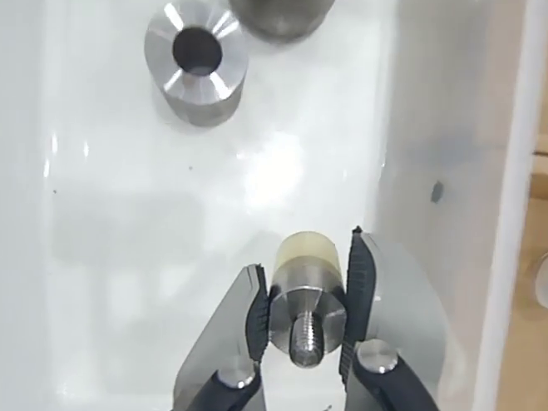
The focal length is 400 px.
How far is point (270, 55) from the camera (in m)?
0.20
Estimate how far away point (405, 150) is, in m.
0.20
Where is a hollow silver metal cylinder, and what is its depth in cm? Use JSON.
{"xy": [196, 43], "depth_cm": 14.5}
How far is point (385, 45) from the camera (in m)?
0.21
